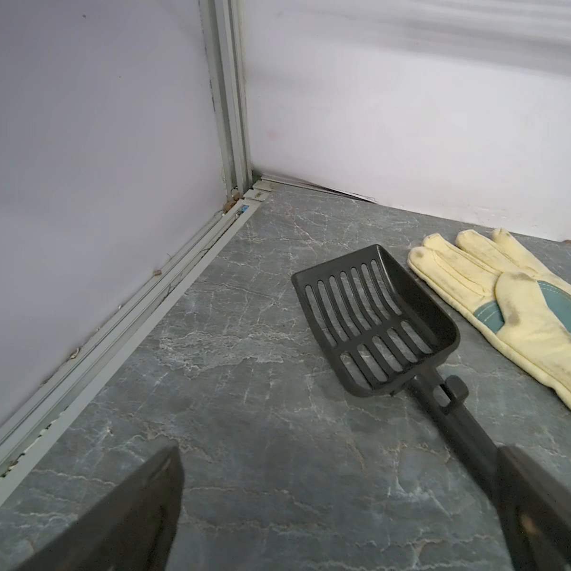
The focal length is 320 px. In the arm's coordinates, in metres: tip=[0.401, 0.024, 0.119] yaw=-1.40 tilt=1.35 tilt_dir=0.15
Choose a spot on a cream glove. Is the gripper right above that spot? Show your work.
Cream glove: at (564, 346)
Spot straight below the gripper: (317, 561)
Gap right in the picture ≈ 0.191 m
Gap up in the picture ≈ 0.124 m
Picture right, in the arm's axes = (cos(yaw), sin(yaw)) = (cos(-1.40), sin(-1.40)) = (0.170, -0.985)
Picture up, in the arm's axes = (-sin(yaw), cos(yaw)) = (0.985, 0.170)
Move = gap right · picture right + gap up · picture up = 0.191 · (0.170, -0.985) + 0.124 · (0.985, 0.170) = (0.155, -0.167) m
Goal = tip + move = (0.401, 0.024) + (0.155, -0.167) = (0.556, -0.143) m
Distance to move = √(0.155² + (-0.167)²) = 0.228 m
Lined up (within 0.02 m)? 0.228 ≥ 0.02, so no
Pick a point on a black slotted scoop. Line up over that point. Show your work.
Black slotted scoop: at (372, 321)
Spot straight below the gripper: (317, 561)
Gap right in the picture ≈ 0.042 m
Gap up in the picture ≈ 0.151 m
Picture right, in the arm's axes = (cos(yaw), sin(yaw)) = (cos(-1.40), sin(-1.40)) = (0.170, -0.985)
Picture up, in the arm's axes = (-sin(yaw), cos(yaw)) = (0.985, 0.170)
Move = gap right · picture right + gap up · picture up = 0.042 · (0.170, -0.985) + 0.151 · (0.985, 0.170) = (0.156, -0.016) m
Goal = tip + move = (0.401, 0.024) + (0.156, -0.016) = (0.557, 0.008) m
Distance to move = √(0.156² + (-0.016)²) = 0.157 m
Lined up to begin with (within 0.02 m)? 0.157 ≥ 0.02, so no
